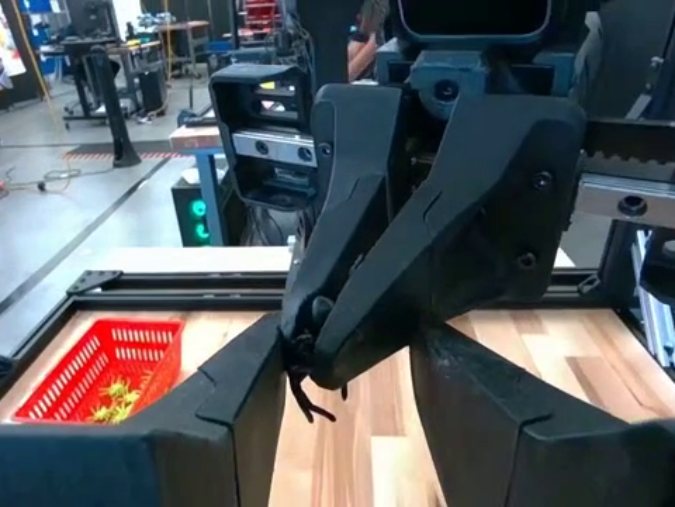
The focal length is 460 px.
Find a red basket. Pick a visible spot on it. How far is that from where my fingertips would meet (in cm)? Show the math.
Where the fingertips would meet: pixel (353, 337), depth ~ 11.0 cm
Red basket: pixel (128, 349), depth ~ 53.7 cm
Ahead = object depth - fingertip depth = 53.7 - 11.0 = 42.7 cm
Right of the fingertips ~ -22.6 cm
Down from the fingertips ~ 9.0 cm
Total distance = sqrt(ahead**2 + right**2 + down**2) = sqrt(42.7**2 + (-22.6)**2 + 9.0**2) = 49.1 cm
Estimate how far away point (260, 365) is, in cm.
7.6
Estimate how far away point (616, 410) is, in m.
0.442
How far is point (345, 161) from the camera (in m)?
0.124
